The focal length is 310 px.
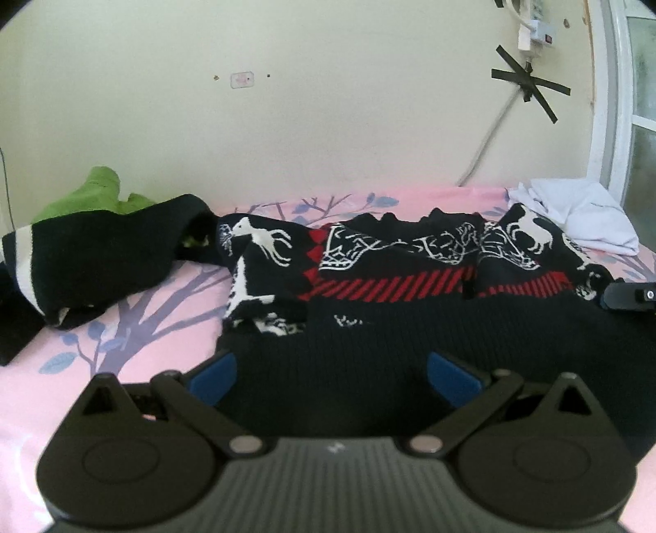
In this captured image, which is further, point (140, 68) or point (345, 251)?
point (140, 68)

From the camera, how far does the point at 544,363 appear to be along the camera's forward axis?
0.143 m

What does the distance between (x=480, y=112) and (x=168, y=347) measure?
21.40 inches

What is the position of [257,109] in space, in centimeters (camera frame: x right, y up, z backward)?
(-11.0, 25.3, -38.3)

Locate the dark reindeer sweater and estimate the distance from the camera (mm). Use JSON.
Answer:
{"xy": [394, 287], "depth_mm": 213}

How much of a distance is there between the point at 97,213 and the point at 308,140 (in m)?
0.307

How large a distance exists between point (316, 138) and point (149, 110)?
0.876ft

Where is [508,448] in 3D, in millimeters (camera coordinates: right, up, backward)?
(39, -36, -54)

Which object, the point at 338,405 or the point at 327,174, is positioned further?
the point at 327,174

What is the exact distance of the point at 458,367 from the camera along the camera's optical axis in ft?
0.359

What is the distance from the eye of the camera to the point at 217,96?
0.362m

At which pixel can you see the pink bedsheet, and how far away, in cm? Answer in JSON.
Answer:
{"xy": [135, 328], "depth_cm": 21.4}

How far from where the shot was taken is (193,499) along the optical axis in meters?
0.042

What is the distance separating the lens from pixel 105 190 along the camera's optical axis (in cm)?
28.6

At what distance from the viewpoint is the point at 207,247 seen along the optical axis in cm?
31.4

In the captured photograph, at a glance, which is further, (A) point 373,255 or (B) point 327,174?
(B) point 327,174

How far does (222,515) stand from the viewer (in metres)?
0.040

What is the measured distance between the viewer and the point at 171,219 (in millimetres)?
298

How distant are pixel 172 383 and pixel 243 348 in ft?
0.258
